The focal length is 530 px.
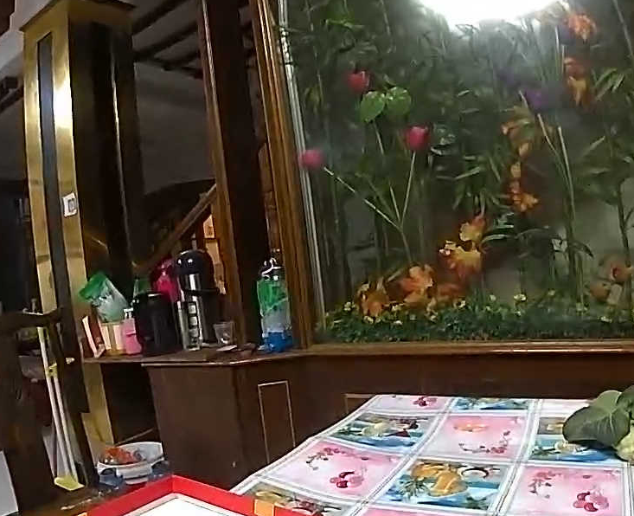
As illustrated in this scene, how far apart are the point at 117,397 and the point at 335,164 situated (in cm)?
138.5

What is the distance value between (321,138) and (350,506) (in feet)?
4.734

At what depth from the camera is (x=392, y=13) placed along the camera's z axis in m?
1.640

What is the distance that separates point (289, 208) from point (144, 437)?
1.268 metres

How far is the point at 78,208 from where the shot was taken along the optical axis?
218.6 cm

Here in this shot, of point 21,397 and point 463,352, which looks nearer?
point 21,397

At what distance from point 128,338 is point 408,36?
1514 millimetres

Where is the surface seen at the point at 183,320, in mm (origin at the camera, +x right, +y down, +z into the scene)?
(-521, 239, 2038)

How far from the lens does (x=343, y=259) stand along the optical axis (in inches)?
70.34

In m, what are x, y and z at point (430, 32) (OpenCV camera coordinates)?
(0.368, -0.738, 1.588)

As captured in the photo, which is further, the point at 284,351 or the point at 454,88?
the point at 284,351

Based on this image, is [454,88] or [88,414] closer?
[454,88]

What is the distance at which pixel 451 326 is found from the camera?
62.30 inches

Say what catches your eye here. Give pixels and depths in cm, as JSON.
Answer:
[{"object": "leafy green vegetable", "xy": [613, 422], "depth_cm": 55.7}]

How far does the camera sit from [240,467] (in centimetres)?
170.0

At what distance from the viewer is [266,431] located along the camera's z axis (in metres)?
1.731

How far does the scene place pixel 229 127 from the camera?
75.96 inches

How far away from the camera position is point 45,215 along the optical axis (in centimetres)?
230.8
